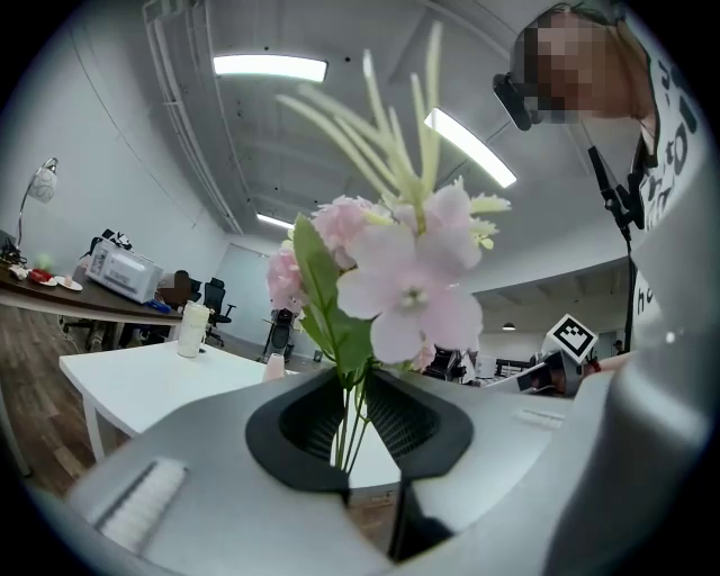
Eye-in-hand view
How much extra depth does the surface at (243, 312) have over the surface at (444, 153)?
[A] 25.9ft
[B] 6.1ft
[C] 12.6ft
[D] 53.1ft
[B] 6.1ft

Please tell me the depth of the surface at (282, 341) as seen from the camera.
[A] 10.0ft
[B] 5.3ft
[A] 10.0ft

What depth would a depth sensor at the camera report for the surface at (215, 317)?
[A] 4.3ft
[B] 9.0ft
[C] 18.9ft
[D] 39.6ft
[B] 9.0ft

Depth ordering question: the surface at (209, 298) in front of the surface at (224, 378) relative to the camera?
[A] Yes
[B] No
[B] No

depth from camera for the surface at (500, 255)
[A] 16.6ft
[B] 8.6ft
[C] 32.4ft
[D] 4.4ft
[B] 8.6ft

